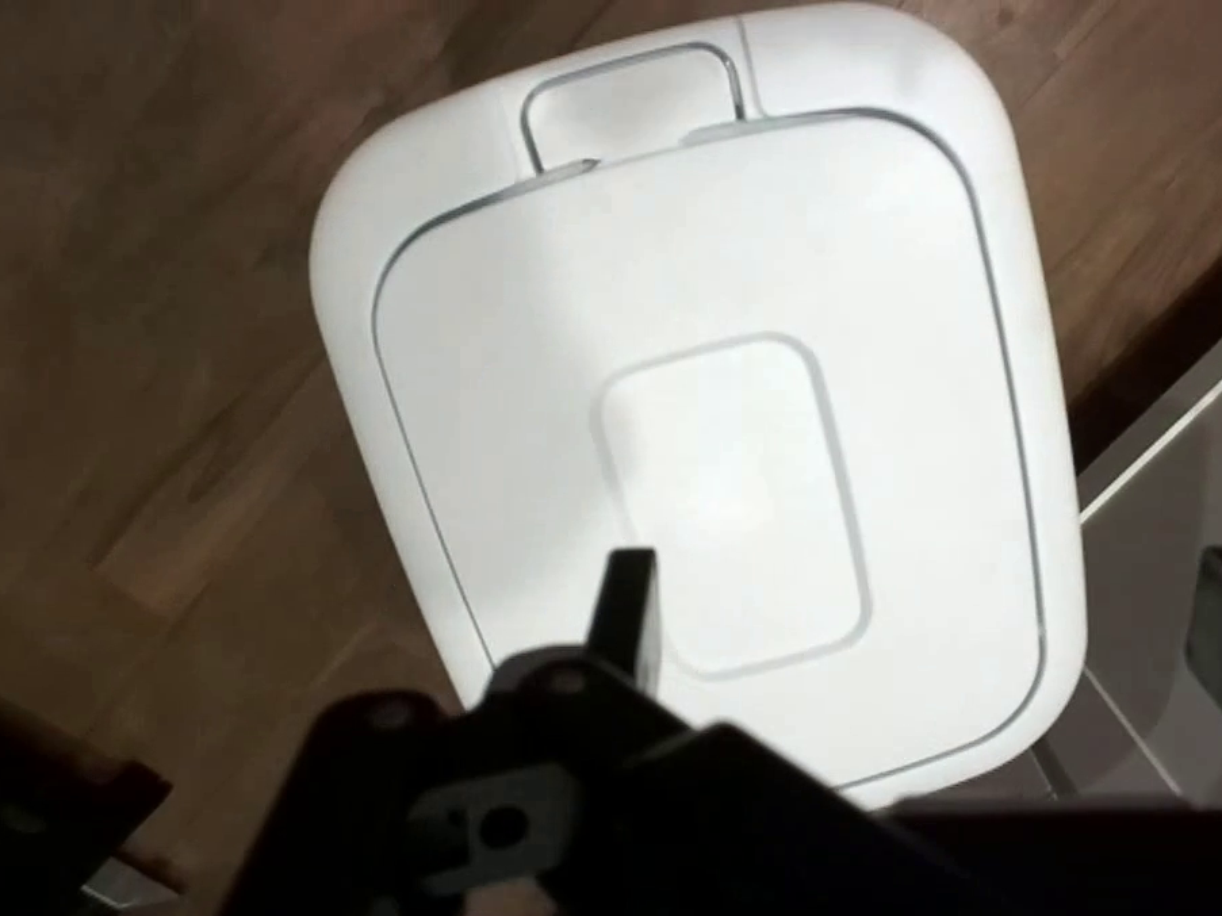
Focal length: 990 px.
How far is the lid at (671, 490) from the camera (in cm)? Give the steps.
Real size ≈ 26.5 cm
Opposite edges: (449, 558), (1007, 388)
Apparent size = √((1007 - 449)² + (558 - 388)²) = 583 px
Distance = focal length × real size / apparent size = 990 × 26.5 / 583 = 45.0 cm
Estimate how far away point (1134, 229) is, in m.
1.01
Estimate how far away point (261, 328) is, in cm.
97.3
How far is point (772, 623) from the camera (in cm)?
47.8
